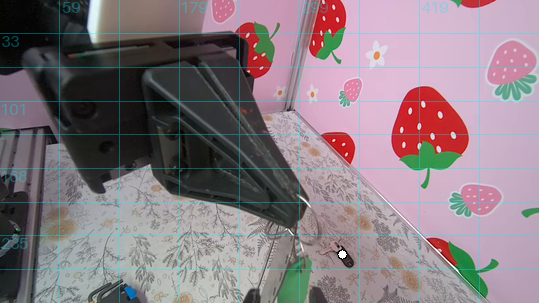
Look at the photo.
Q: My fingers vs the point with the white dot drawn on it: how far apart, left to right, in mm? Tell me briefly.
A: About 127 mm right.
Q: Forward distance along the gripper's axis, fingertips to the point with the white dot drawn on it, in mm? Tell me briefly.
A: 298 mm along the approach axis.
